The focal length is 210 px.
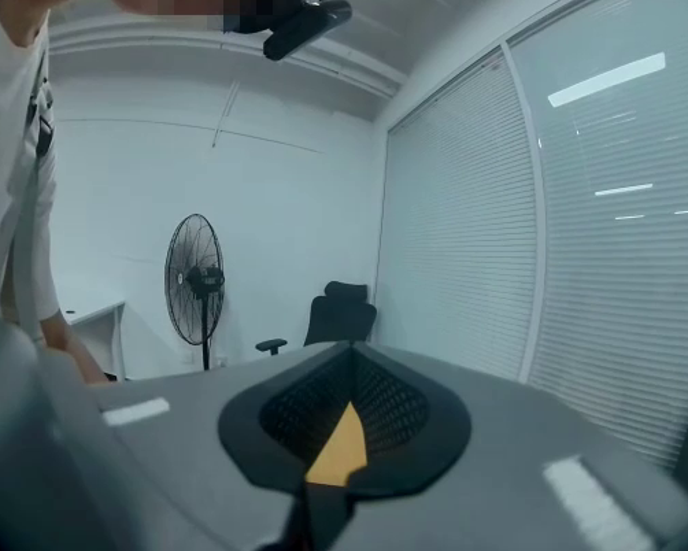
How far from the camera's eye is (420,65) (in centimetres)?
103.2

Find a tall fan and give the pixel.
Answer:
(193, 280)

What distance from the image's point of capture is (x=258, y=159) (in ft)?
4.764

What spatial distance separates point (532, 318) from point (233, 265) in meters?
1.769

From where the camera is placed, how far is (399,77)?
1.197 meters

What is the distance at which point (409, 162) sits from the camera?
126.4 cm

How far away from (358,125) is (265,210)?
1.237m

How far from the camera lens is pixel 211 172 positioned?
4.407 feet

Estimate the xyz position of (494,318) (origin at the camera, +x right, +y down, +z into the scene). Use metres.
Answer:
(0.610, 0.195, 0.741)

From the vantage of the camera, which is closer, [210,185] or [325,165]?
[210,185]

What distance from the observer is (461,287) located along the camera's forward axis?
905 millimetres

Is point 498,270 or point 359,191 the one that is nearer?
point 498,270

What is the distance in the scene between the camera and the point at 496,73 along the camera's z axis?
56.6 cm

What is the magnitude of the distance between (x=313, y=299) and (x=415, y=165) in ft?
4.240

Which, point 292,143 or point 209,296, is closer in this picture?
point 209,296

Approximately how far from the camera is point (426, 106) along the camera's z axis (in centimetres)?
105.6

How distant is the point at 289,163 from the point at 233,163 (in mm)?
462

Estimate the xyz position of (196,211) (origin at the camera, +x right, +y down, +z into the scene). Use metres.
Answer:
(-1.135, -0.452, 1.347)
